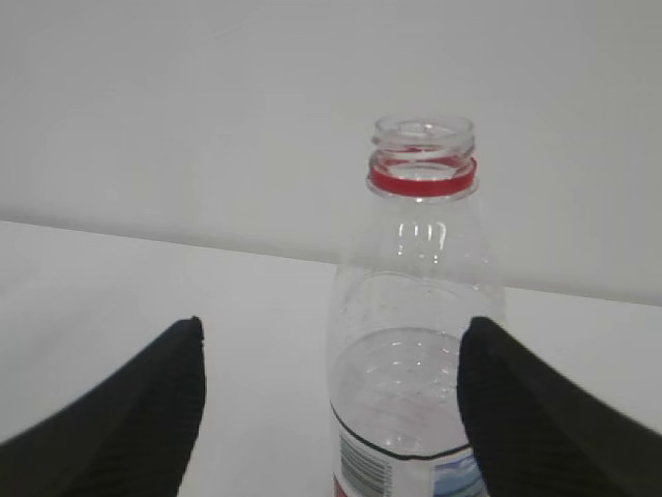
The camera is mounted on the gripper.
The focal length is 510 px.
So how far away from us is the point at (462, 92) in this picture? 39.2 centimeters.
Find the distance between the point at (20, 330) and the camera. 42.4 centimeters.
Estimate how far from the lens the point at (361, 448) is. 17.4 centimeters.
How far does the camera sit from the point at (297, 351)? 38.3 centimeters.
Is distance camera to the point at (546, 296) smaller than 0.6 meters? Yes.
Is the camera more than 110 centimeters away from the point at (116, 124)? No.
